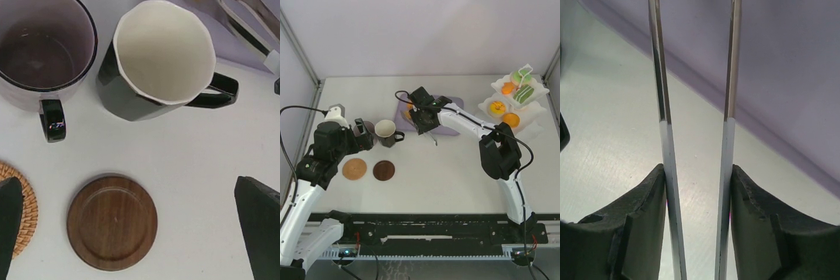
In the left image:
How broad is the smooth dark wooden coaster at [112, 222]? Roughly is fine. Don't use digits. nine centimetres
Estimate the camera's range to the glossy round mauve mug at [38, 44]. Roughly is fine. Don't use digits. thirty-five centimetres
